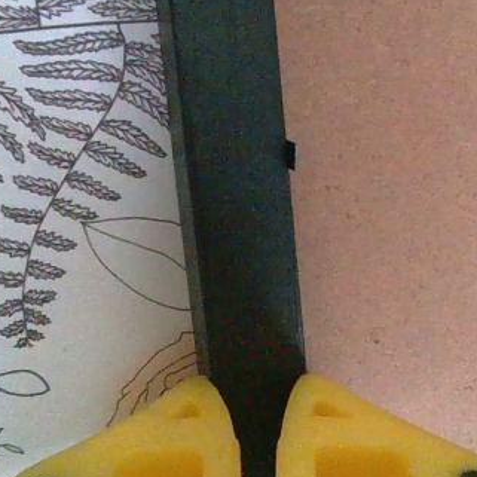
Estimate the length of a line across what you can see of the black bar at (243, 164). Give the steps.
Real size ~ 1.7 cm
Opposite edges: (176, 171), (284, 161)
Size in the image = sqrt((284 - 176)**2 + (171 - 161)**2) = 108 px
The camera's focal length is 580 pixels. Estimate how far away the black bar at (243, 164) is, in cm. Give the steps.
Depth = focal length * real size / size in the image = 580 * 1.7 / 108 = 9.1 cm
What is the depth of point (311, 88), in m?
0.10
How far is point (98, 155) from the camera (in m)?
0.09
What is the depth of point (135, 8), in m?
0.09
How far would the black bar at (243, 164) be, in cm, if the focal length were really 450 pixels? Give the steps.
Depth = focal length * real size / size in the image = 450 * 1.7 / 108 = 7.1 cm
